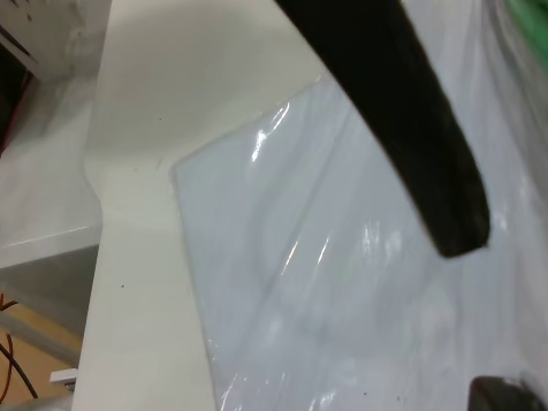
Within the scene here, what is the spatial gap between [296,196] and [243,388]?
93 millimetres

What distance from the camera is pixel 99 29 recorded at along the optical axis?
3.146ft

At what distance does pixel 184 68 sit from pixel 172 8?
5.2cm

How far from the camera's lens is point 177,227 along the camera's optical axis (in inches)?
14.11

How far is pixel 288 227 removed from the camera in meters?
0.325

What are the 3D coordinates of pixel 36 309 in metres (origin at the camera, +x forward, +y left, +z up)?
(0.993, 0.340, -0.149)

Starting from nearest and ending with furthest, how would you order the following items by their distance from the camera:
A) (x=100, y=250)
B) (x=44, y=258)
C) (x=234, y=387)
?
1. (x=234, y=387)
2. (x=100, y=250)
3. (x=44, y=258)

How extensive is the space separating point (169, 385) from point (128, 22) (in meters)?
0.250

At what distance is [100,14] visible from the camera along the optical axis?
976 mm

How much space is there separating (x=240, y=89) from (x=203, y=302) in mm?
123

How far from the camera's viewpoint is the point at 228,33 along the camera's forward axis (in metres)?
0.408

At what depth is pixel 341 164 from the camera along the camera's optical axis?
324 mm

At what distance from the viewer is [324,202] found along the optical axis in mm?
319

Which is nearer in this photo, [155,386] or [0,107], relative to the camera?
[155,386]

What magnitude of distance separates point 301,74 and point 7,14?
24.46 inches

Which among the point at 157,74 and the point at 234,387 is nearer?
the point at 234,387

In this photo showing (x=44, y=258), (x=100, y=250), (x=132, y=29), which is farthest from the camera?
(x=44, y=258)

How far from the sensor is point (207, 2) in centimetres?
42.9

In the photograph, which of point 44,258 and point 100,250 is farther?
point 44,258

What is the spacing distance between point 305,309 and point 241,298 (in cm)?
3.4

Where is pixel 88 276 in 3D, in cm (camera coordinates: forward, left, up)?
(89.5, 24.0, -9.2)

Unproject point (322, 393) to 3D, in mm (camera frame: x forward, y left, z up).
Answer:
(275, -19, -74)

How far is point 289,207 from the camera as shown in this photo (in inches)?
12.99
